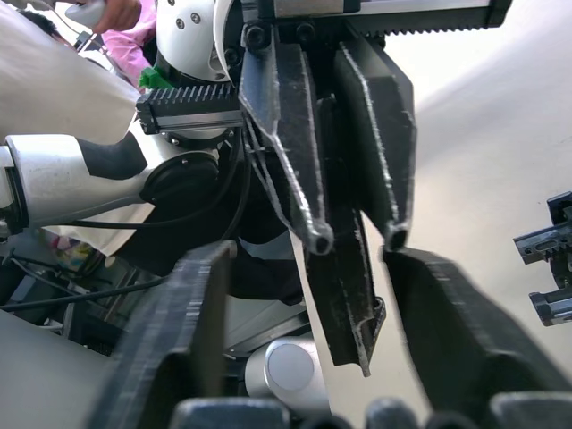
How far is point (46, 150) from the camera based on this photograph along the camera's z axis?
0.771ft

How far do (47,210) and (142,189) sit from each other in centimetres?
6.3

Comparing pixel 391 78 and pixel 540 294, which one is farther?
pixel 540 294

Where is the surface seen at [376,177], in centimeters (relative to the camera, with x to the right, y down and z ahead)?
(1.8, -0.7, 7.1)

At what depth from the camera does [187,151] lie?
26.6cm

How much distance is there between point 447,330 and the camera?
0.225 ft

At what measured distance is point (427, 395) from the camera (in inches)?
3.02

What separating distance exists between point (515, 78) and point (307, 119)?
0.256m

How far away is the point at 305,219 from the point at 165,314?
1.21 inches

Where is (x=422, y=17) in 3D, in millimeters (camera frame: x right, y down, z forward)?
(38, -56, 100)

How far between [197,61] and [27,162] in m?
0.137

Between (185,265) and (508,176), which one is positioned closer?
(185,265)

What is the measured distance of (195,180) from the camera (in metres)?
0.280

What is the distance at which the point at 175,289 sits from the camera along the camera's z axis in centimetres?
6.9

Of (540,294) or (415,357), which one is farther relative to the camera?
(540,294)

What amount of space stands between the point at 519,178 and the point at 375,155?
0.656 feet

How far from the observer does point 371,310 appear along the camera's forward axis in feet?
0.317

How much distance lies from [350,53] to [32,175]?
23.1 cm

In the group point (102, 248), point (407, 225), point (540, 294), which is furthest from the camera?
point (102, 248)

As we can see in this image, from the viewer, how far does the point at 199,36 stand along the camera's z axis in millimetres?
177

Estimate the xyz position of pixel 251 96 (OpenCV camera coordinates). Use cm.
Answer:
(-0.9, -2.7, 8.1)

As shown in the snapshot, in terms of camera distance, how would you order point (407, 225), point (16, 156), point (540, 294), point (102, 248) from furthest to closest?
point (102, 248) > point (16, 156) > point (540, 294) > point (407, 225)

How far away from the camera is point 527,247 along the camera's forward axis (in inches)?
5.90
